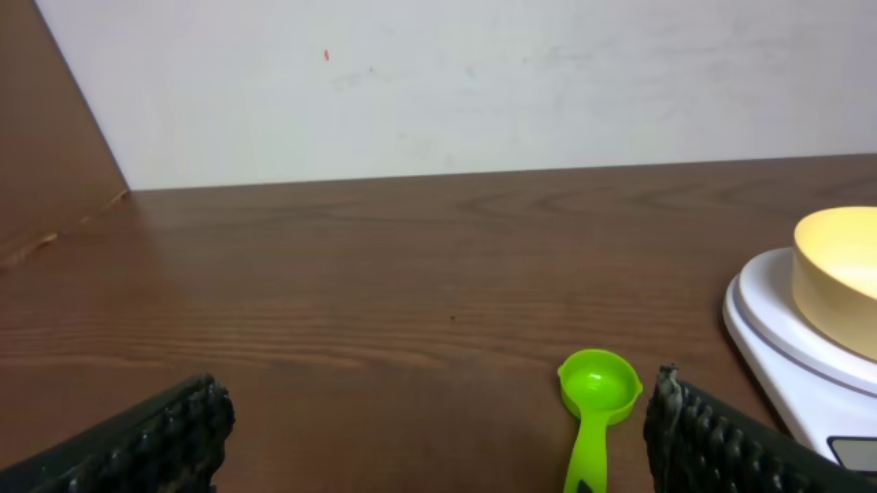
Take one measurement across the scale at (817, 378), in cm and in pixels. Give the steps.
Real size ≈ 4.9 cm
Opposite edges: (767, 395), (843, 348)
Size in the image = √((843 - 767)² + (395 - 348)²) = 89 px
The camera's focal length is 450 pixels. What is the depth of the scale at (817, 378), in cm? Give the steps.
Depth = focal length × real size / size in the image = 450 × 4.9 / 89 = 24.8 cm
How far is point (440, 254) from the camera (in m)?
0.446
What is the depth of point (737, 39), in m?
0.501
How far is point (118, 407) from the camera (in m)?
0.313
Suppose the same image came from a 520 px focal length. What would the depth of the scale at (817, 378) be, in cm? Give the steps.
Depth = focal length × real size / size in the image = 520 × 4.9 / 89 = 28.6 cm
